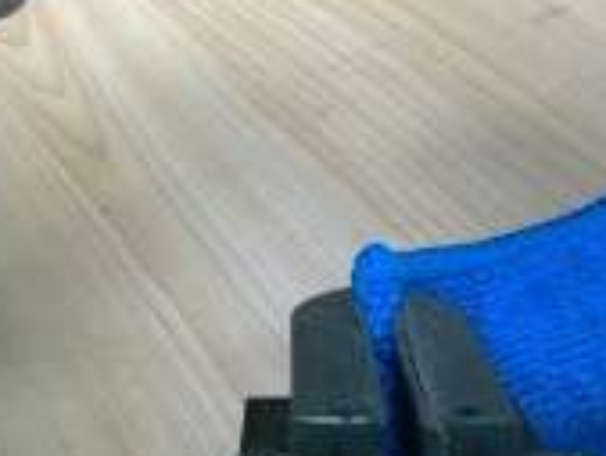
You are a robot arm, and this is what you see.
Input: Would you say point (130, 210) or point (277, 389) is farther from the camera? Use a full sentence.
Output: When point (130, 210) and point (277, 389) are compared by camera distance, the farther is point (130, 210).
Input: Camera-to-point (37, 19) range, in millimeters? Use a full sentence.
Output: The range from the camera to point (37, 19) is 325 millimetres.
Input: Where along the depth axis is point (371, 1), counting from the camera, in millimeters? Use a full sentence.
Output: Point (371, 1) is at a depth of 316 millimetres.
